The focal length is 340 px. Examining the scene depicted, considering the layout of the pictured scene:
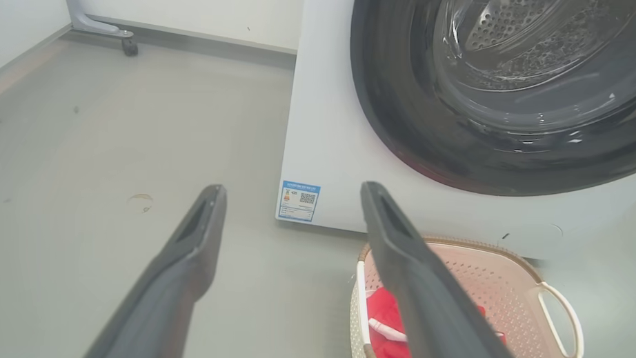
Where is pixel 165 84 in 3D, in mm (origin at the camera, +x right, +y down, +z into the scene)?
(-467, -289, 1004)

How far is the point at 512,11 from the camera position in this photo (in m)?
0.405

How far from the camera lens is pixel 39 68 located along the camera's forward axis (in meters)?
0.961

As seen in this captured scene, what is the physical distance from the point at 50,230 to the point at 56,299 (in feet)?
0.492

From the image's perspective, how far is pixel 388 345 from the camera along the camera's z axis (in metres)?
0.522

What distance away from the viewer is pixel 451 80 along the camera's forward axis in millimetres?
452

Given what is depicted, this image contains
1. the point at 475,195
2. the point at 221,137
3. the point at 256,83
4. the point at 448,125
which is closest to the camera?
the point at 448,125

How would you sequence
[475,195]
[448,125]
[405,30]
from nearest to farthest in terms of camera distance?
[405,30] → [448,125] → [475,195]

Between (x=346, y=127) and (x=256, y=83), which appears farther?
(x=256, y=83)

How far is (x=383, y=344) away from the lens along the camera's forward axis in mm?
522

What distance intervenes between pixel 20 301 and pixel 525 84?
826mm

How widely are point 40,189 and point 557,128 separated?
36.17 inches

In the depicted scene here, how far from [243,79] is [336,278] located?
0.733 meters

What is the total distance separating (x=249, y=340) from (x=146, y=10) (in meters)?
1.064

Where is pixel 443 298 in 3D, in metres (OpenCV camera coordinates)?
(0.025, 0.024, 0.069)

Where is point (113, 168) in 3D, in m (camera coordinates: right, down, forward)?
(-0.461, -0.023, 0.738)

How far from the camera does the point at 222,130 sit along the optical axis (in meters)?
0.892

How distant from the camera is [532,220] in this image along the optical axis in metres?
0.623

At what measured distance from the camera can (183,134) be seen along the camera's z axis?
0.852 metres

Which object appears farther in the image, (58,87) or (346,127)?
(58,87)

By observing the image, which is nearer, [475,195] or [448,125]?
[448,125]

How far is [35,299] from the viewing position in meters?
0.520

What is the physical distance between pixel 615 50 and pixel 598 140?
0.354ft
